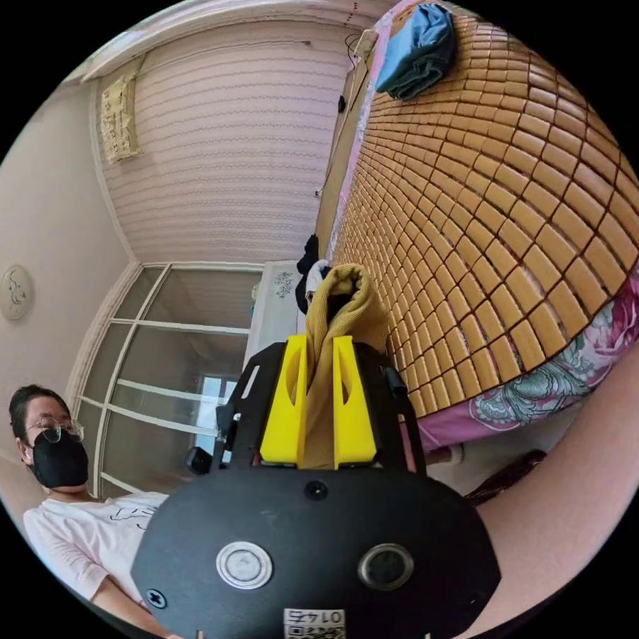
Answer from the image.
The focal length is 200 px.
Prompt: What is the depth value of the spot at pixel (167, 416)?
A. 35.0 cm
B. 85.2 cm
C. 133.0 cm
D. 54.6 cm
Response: C

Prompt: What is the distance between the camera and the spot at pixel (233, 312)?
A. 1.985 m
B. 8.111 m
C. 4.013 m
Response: A

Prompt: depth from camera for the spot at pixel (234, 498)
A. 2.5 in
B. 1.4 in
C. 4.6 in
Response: B

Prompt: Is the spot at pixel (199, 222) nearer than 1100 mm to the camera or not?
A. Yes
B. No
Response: B

